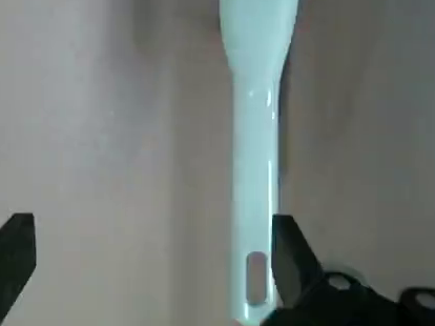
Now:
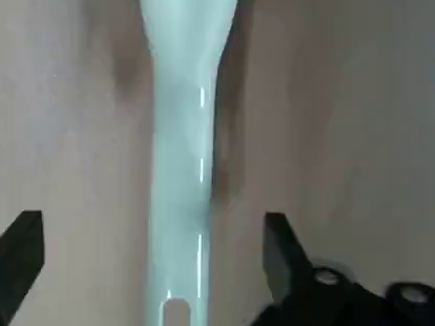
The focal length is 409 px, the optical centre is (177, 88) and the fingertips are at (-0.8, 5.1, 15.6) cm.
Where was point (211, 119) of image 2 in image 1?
[276, 114]
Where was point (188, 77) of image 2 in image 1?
[259, 82]
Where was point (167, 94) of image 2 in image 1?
[244, 97]
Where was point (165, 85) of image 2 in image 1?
[243, 91]
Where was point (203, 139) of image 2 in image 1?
[270, 130]
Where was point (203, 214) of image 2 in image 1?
[272, 189]
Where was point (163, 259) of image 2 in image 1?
[245, 220]
